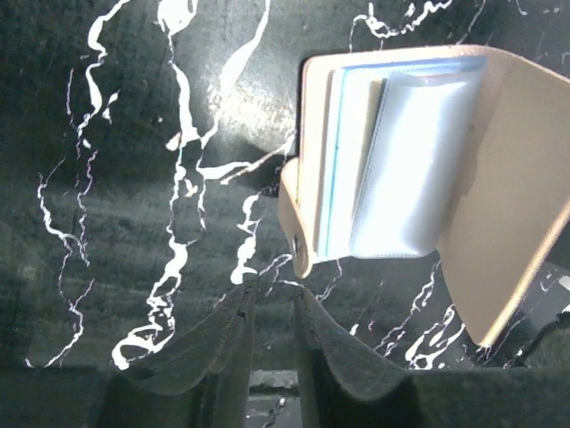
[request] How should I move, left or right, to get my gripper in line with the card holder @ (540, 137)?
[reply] right
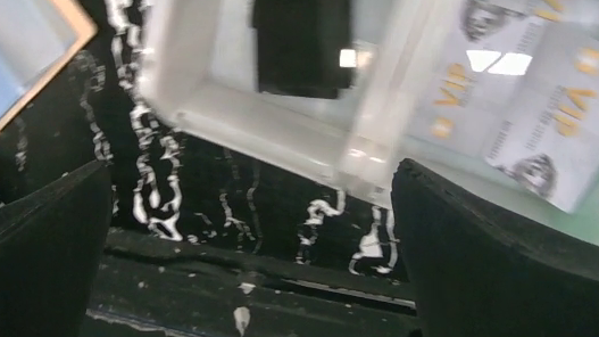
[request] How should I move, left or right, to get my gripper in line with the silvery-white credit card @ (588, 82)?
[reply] right
